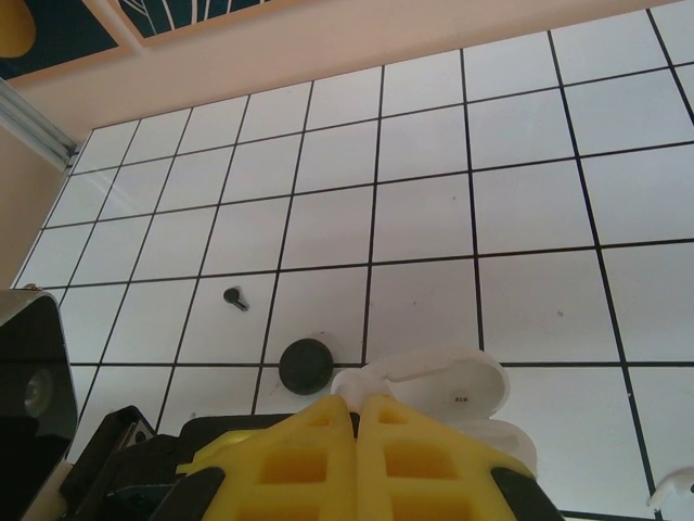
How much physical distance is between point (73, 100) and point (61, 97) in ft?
0.055

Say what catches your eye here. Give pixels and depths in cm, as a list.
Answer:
- open lid [450,385]: 11.4 cm
- black earbud [234,296]: 44.4 cm

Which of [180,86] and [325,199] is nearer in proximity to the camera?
[325,199]

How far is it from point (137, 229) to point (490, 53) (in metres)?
0.493

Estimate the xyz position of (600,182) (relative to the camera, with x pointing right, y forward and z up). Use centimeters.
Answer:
(23.1, 38.7, 7.5)

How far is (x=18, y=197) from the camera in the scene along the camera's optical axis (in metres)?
0.674

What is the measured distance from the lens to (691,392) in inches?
11.46

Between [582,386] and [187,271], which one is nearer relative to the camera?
[582,386]

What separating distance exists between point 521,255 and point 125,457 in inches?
13.43

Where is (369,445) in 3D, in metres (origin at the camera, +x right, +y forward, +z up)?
(0.004, 0.069, -0.029)

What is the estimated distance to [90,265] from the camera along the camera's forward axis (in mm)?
549

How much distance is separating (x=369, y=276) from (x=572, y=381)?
0.191m

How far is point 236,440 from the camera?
0.123 meters

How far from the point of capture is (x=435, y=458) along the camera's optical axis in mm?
70

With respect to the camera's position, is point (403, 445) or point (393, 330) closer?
point (403, 445)

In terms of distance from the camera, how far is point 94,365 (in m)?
0.467

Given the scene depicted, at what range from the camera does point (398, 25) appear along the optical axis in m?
0.524

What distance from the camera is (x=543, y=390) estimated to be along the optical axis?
0.320 meters
